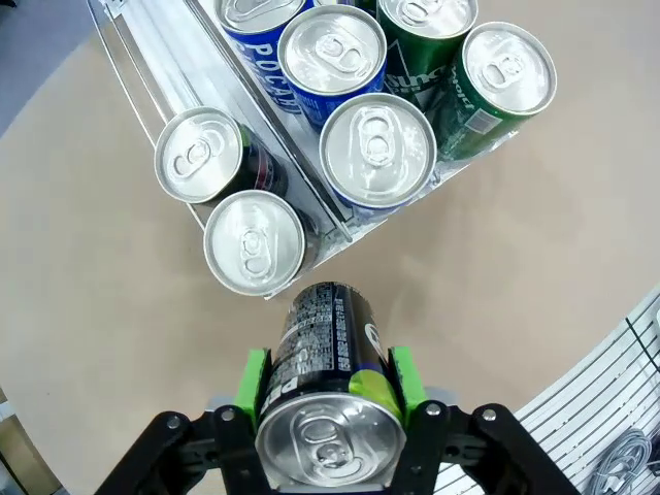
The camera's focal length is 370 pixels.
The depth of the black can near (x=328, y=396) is 10.1 cm.
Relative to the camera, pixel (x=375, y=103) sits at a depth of 15.6 cm.
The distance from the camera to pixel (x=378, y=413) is 10.1 cm.
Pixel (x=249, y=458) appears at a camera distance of 8.2 cm.
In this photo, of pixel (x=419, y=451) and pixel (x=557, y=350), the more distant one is pixel (x=557, y=350).
